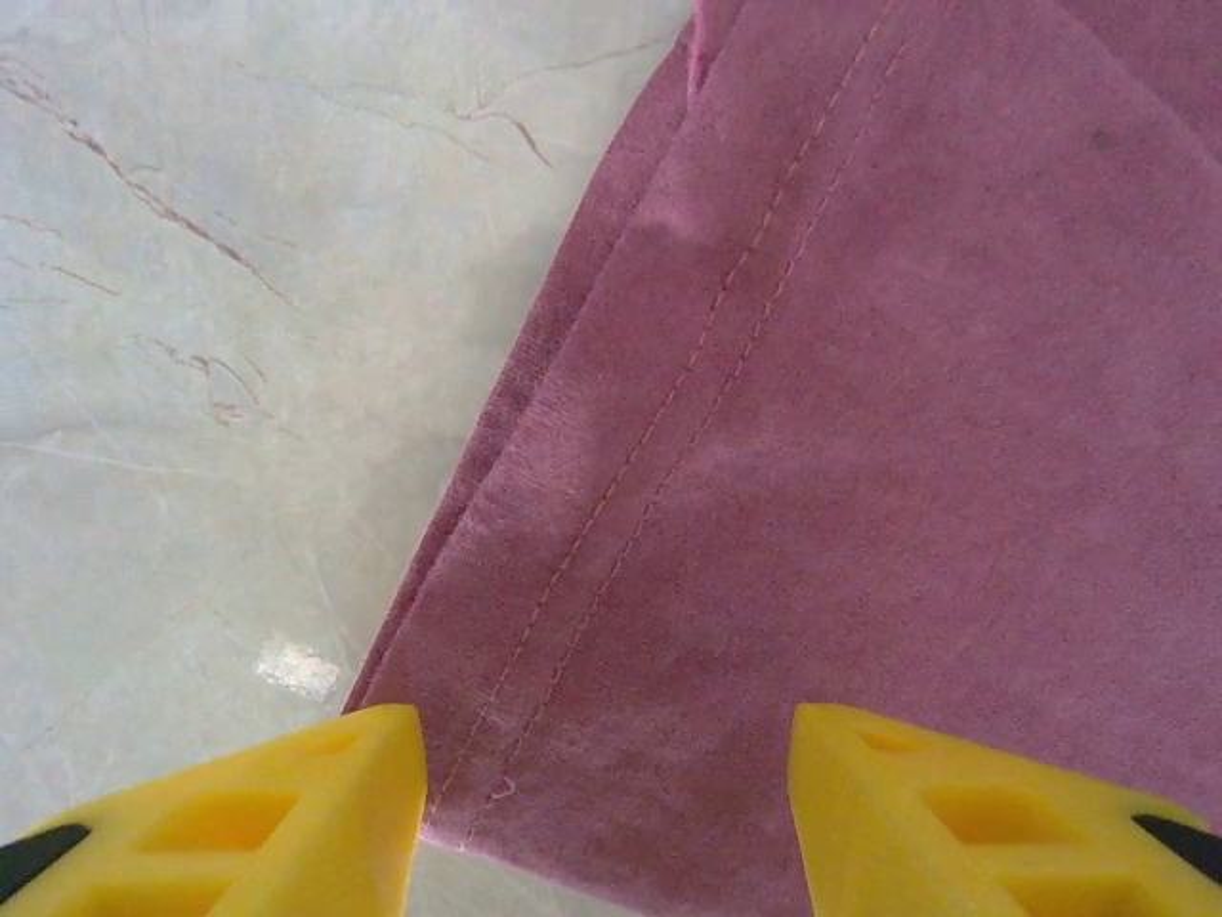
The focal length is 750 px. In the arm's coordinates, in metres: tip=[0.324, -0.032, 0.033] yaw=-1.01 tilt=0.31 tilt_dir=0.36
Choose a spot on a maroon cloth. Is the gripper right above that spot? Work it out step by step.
Maroon cloth: at (850, 425)
Going straight down, the gripper lands at: (601, 704)
Offset right in the picture: about 0.034 m
Offset up in the picture: about 0.039 m
Picture right, in the arm's axes = (cos(yaw), sin(yaw)) = (cos(-1.01), sin(-1.01)) = (0.532, -0.847)
Picture up, in the arm's axes = (-sin(yaw), cos(yaw)) = (0.847, 0.532)
Move = offset right * picture right + offset up * picture up = 0.034 * (0.532, -0.847) + 0.039 * (0.847, 0.532) = (0.051, -0.008) m
New position = tip + move = (0.324, -0.032) + (0.051, -0.008) = (0.375, -0.040) m
Length of the move = sqrt(0.051^2 + (-0.008)^2) = 0.052 m
Lined up (within 0.02 m)? 0.052 >= 0.02, so no
